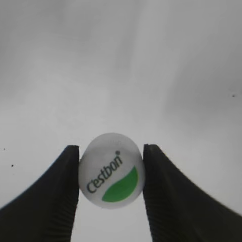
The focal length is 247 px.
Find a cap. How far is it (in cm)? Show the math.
Pixel: (111, 170)
Edges: (111, 133), (111, 208)
Size in pixels = 208 - 133 = 75 px
Actual size ≈ 3.4 cm
Depth = focal length * actual size / size in pixels = 247 * 3.4 / 75 = 11.2 cm
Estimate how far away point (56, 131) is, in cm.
17.9
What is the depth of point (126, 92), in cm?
16.1
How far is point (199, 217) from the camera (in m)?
0.065
